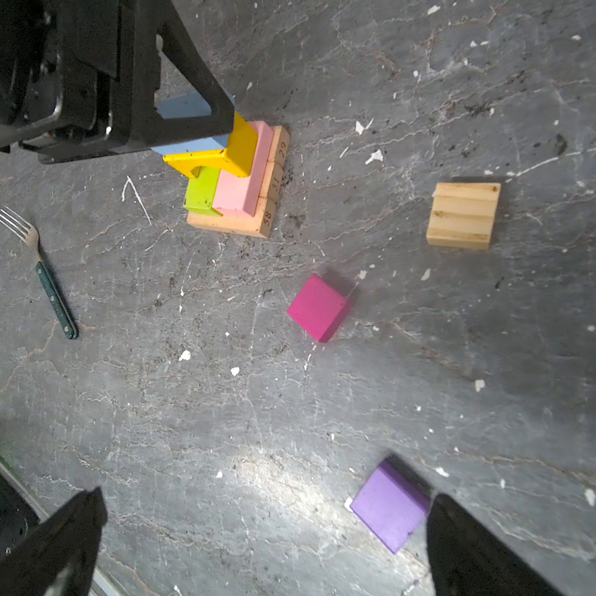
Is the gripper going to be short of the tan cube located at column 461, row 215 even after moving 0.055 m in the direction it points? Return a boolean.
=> True
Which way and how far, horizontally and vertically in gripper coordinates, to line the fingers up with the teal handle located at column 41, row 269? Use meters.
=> left: 0.259; down: 0.056
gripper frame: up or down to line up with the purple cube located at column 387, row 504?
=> down
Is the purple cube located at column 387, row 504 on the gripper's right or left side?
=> right
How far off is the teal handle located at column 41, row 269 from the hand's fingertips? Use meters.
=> 0.419
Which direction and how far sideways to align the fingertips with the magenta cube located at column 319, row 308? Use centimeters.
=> right: 3.6
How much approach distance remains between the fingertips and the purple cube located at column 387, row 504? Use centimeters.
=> 5.7
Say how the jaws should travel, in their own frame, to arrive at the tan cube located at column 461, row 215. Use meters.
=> right: 0.106; up: 0.048; forward: 0.120
